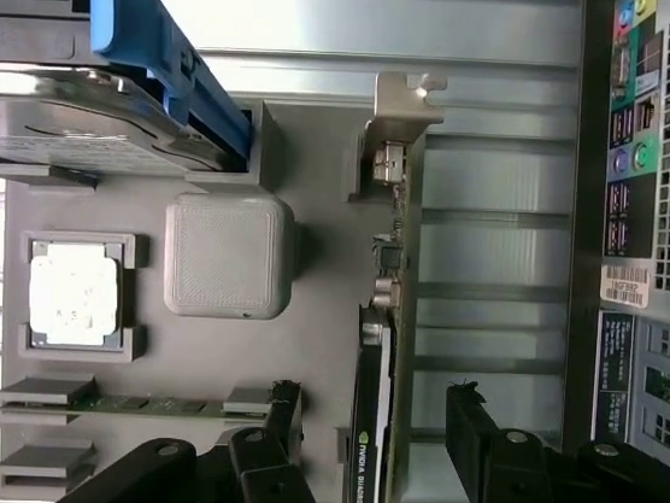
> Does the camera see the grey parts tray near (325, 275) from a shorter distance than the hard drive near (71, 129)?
no
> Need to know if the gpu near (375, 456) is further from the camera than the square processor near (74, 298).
no
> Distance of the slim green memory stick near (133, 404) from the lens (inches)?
9.2 in
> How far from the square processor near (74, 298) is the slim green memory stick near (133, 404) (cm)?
6.0 cm
